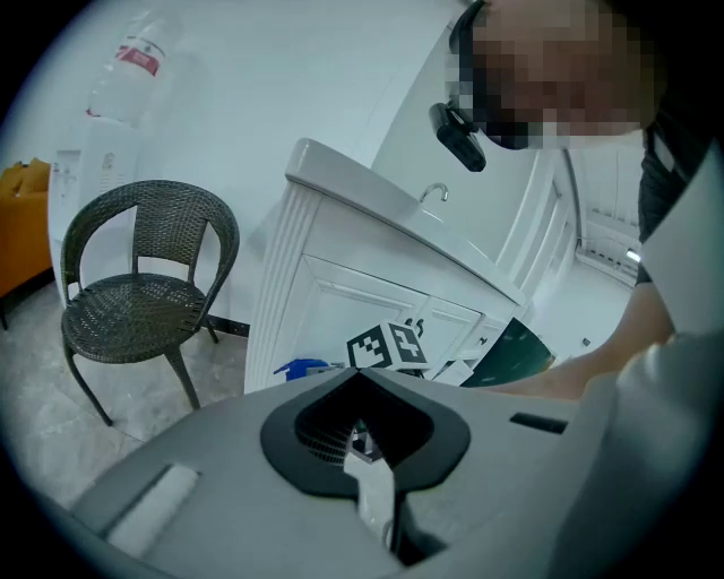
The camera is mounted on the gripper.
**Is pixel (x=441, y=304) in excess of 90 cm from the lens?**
Nope.

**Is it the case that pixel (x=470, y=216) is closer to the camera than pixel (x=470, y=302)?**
Nope.

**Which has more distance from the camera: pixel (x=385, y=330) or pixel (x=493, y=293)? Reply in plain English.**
Probably pixel (x=493, y=293).

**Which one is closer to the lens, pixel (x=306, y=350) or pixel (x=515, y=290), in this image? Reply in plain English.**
Closer: pixel (x=306, y=350)

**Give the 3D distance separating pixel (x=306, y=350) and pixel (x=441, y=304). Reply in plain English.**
The distance is about 34.6 cm.

